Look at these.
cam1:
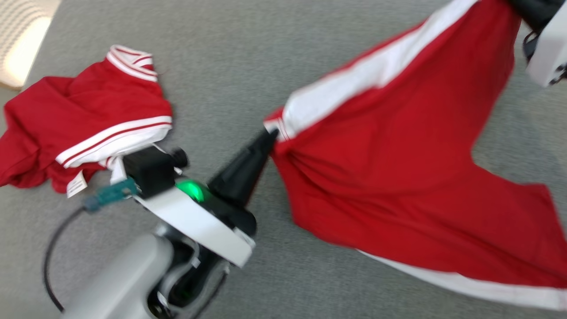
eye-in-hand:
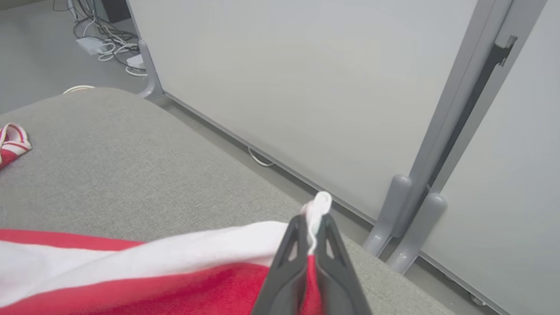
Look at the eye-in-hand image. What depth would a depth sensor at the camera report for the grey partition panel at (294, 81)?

around 616 mm

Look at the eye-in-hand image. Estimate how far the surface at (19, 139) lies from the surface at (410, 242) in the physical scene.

around 623 mm

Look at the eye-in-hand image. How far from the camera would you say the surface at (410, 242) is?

around 515 mm

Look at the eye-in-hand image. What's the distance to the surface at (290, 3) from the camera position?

around 525 mm

